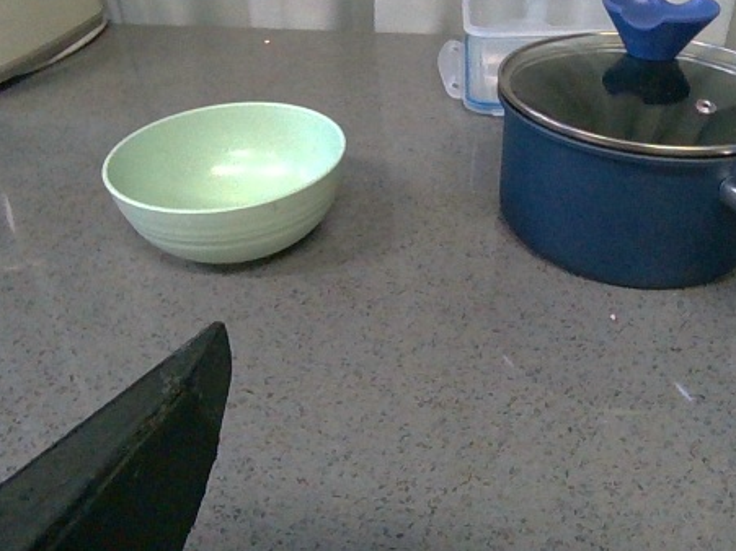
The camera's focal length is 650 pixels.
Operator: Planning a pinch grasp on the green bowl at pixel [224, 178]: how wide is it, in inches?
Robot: Approximately 4.5 in.
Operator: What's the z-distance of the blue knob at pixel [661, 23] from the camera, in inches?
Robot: Approximately 13.0 in.
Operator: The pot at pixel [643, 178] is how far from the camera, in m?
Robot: Approximately 0.309 m.
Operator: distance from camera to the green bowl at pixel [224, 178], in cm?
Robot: Approximately 42.3 cm.
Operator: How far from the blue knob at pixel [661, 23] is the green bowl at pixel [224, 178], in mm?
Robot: Approximately 280 mm.
